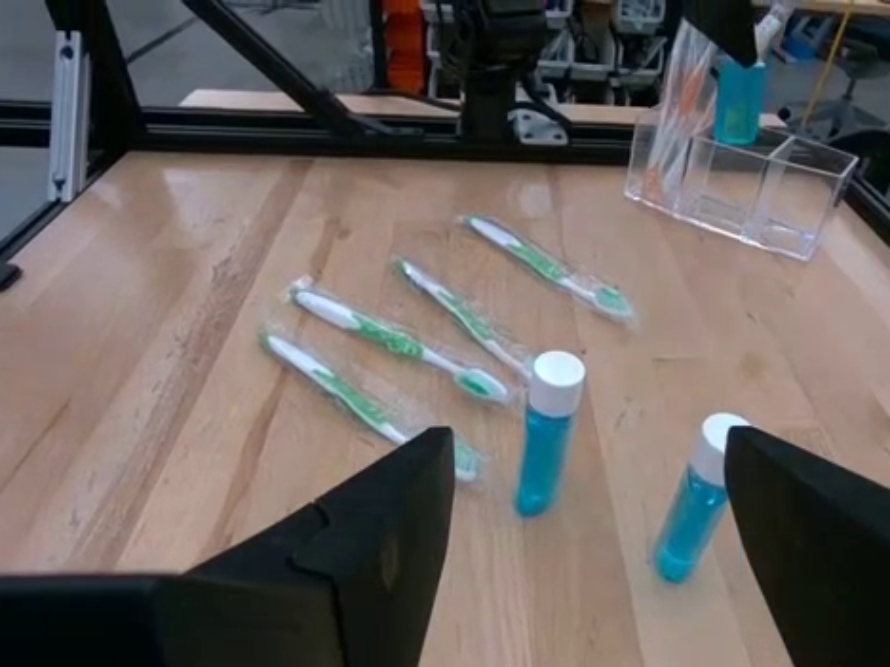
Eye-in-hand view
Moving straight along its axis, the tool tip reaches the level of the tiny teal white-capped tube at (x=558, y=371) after 145 millimetres.
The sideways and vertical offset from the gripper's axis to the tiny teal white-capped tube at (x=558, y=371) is 1 millimetre right and 47 millimetres down.
